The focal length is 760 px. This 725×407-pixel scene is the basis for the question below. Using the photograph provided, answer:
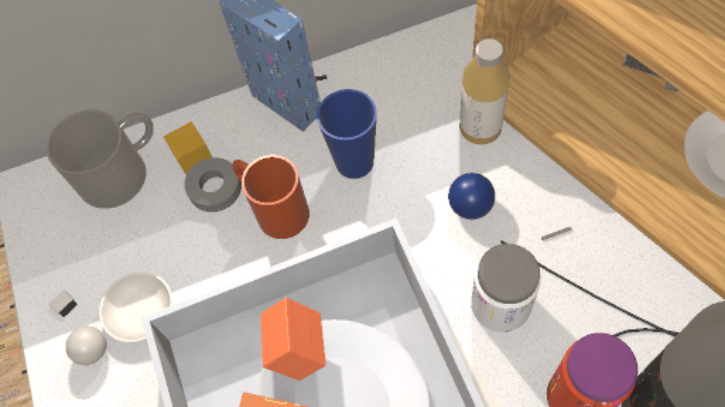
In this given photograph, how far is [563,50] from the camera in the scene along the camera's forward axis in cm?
102.6

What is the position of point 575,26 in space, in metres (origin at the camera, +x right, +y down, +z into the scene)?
(0.293, -0.244, 1.043)

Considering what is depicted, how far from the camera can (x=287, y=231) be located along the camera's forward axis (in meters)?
0.925

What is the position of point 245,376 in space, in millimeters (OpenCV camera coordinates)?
(-133, 196, 864)

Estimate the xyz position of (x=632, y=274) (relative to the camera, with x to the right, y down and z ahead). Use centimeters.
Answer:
(31.6, 8.4, 88.6)

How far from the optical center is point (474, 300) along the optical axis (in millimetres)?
843

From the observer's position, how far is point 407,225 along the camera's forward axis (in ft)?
3.077

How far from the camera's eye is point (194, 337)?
0.890m

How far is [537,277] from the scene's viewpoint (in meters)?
0.783

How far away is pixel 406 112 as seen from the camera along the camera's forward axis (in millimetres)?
1014

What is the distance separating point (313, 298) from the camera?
0.900 meters

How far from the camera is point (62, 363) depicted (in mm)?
891
